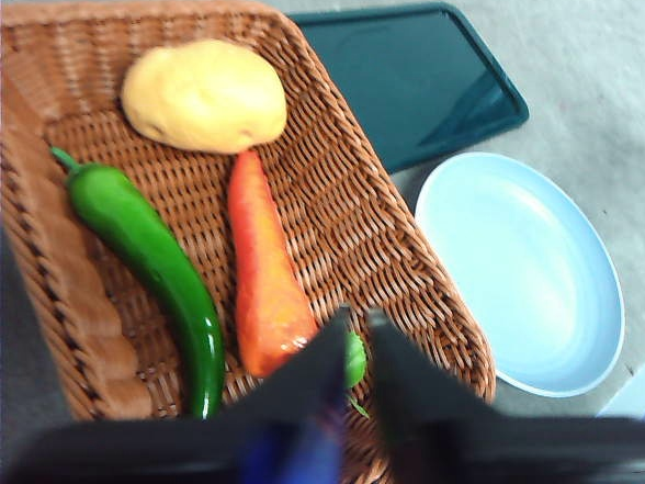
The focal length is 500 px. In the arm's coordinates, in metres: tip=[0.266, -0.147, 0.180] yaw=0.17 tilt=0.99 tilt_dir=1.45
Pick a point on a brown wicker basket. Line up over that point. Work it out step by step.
Brown wicker basket: at (362, 222)
Where the gripper would land: (230, 432)
Gap right in the image: about 0.057 m
Gap up in the image: about 0.120 m
Image right, in the arm's axes = (cos(yaw), sin(yaw)) = (cos(0.17), sin(0.17)) = (0.986, 0.169)
Image up, in the arm's axes = (-sin(yaw), cos(yaw)) = (-0.169, 0.986)
Move = gap right * image right + gap up * image up = 0.057 * (0.986, 0.169) + 0.120 * (-0.169, 0.986) = (0.036, 0.128) m
Goal = tip + move = (0.266, -0.147) + (0.036, 0.128) = (0.302, -0.019) m
Distance to move = sqrt(0.036^2 + 0.128^2) = 0.133 m
Lined up before the move (within 0.02 m)? 0.133 >= 0.02, so no
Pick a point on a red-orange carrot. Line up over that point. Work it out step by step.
Red-orange carrot: at (263, 274)
Where the gripper would land: (230, 432)
Gap right in the image: about -0.001 m
Gap up in the image: about 0.071 m
Image right, in the arm's axes = (cos(yaw), sin(yaw)) = (cos(0.17), sin(0.17)) = (0.986, 0.169)
Image up, in the arm's axes = (-sin(yaw), cos(yaw)) = (-0.169, 0.986)
Move = gap right * image right + gap up * image up = -0.001 * (0.986, 0.169) + 0.071 * (-0.169, 0.986) = (-0.013, 0.070) m
Goal = tip + move = (0.266, -0.147) + (-0.013, 0.070) = (0.253, -0.077) m
Distance to move = sqrt((-0.013)^2 + 0.070^2) = 0.071 m
Lined up before the move (within 0.02 m)? 0.071 >= 0.02, so no
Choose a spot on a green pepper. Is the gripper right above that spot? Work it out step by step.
Green pepper: at (155, 259)
Where the gripper would land: (230, 432)
Gap right in the image: about -0.056 m
Gap up in the image: about 0.070 m
Image right, in the arm's axes = (cos(yaw), sin(yaw)) = (cos(0.17), sin(0.17)) = (0.986, 0.169)
Image up, in the arm's axes = (-sin(yaw), cos(yaw)) = (-0.169, 0.986)
Move = gap right * image right + gap up * image up = -0.056 * (0.986, 0.169) + 0.070 * (-0.169, 0.986) = (-0.067, 0.060) m
Goal = tip + move = (0.266, -0.147) + (-0.067, 0.060) = (0.199, -0.087) m
Distance to move = sqrt((-0.067)^2 + 0.060^2) = 0.090 m
Lined up (within 0.02 m)? 0.090 >= 0.02, so no
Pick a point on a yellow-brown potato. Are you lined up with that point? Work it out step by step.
Yellow-brown potato: at (205, 97)
Where the gripper would land: (230, 432)
Gap right in the image: about -0.050 m
Gap up in the image: about 0.159 m
Image right, in the arm's axes = (cos(yaw), sin(yaw)) = (cos(0.17), sin(0.17)) = (0.986, 0.169)
Image up, in the arm's axes = (-sin(yaw), cos(yaw)) = (-0.169, 0.986)
Move = gap right * image right + gap up * image up = -0.050 * (0.986, 0.169) + 0.159 * (-0.169, 0.986) = (-0.076, 0.148) m
Goal = tip + move = (0.266, -0.147) + (-0.076, 0.148) = (0.190, 0.001) m
Distance to move = sqrt((-0.076)^2 + 0.148^2) = 0.166 m
Lined up (within 0.02 m)? 0.166 >= 0.02, so no
